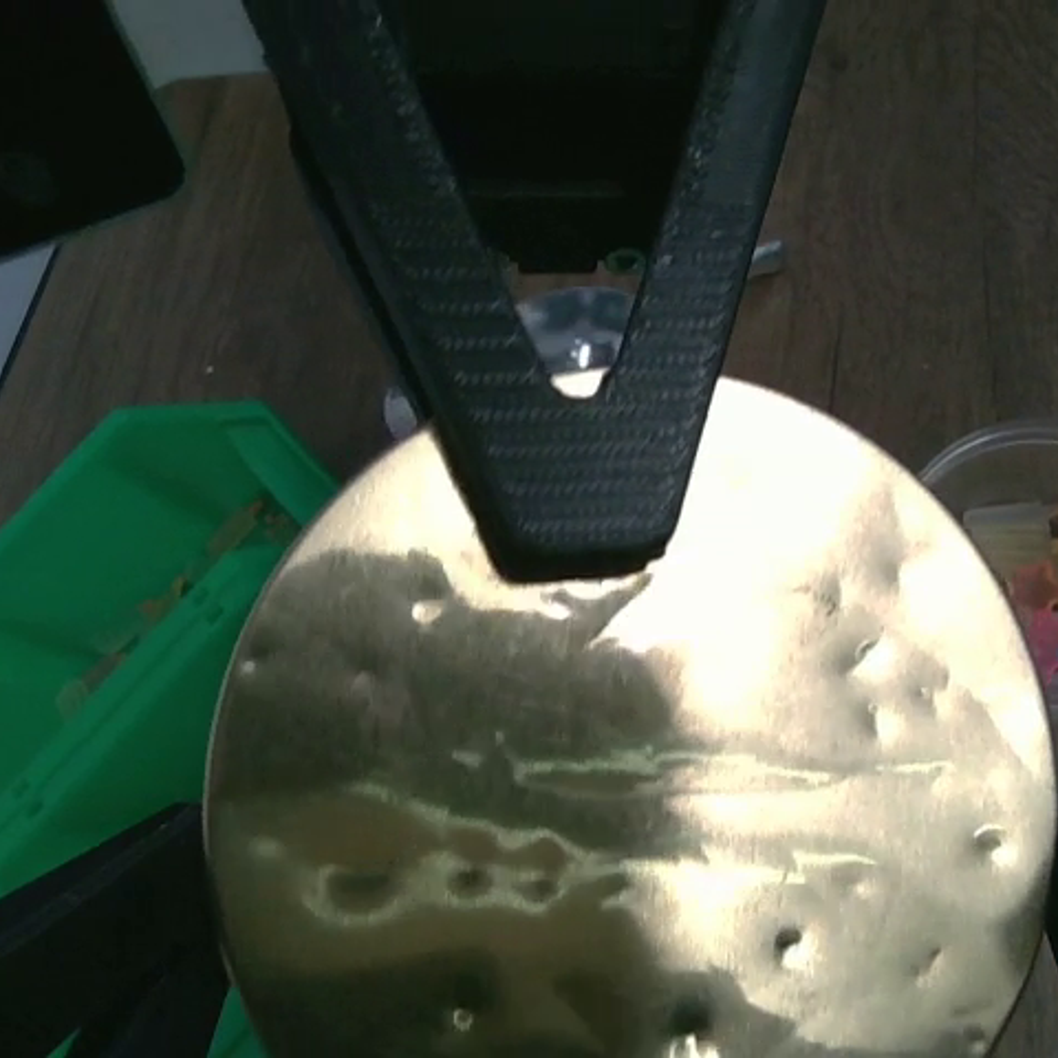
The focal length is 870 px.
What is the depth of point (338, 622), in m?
0.080
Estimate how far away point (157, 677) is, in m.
0.295
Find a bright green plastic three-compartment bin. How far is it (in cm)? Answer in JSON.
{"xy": [78, 644], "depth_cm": 40.2}
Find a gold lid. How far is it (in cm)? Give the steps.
Location: (719, 803)
Edge pixels: (219, 719), (1043, 719)
Size in the image = 1043 - 219 = 824 px
Physical size ≈ 7.9 cm
Depth = focal length × physical size / size in the image = 870 × 7.9 / 824 = 8.3 cm
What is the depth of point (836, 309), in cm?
36.4
